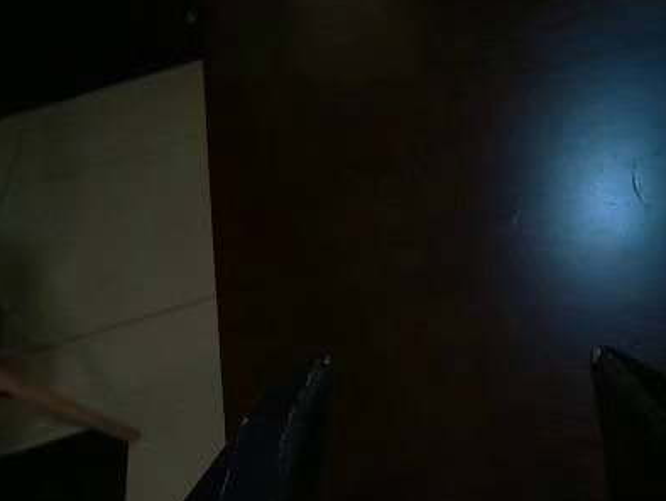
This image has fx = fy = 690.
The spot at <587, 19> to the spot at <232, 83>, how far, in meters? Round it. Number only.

0.16

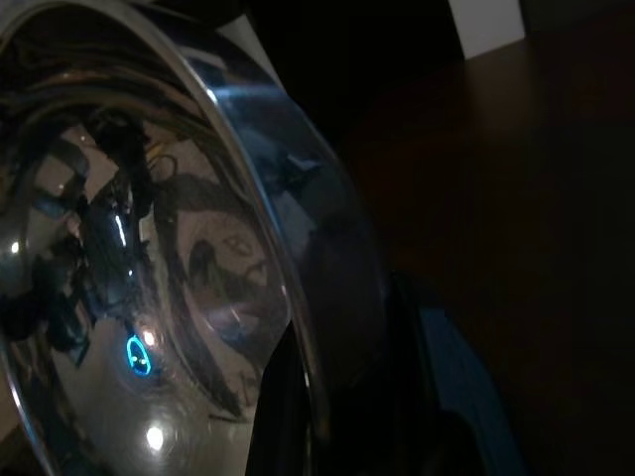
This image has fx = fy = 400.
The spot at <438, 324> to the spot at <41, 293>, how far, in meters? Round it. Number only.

0.17

